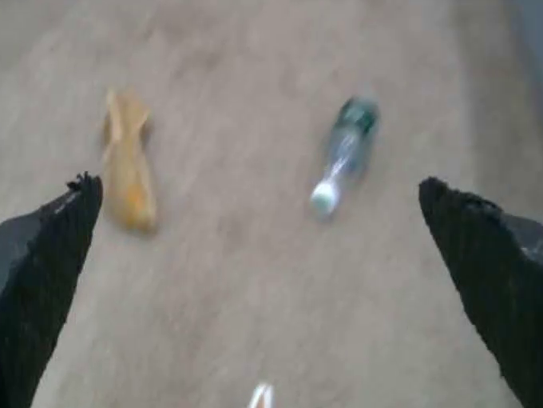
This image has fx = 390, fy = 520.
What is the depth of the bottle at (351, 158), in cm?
58.5
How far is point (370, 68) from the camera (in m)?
0.755
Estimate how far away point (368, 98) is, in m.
0.697
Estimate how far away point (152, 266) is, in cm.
48.0
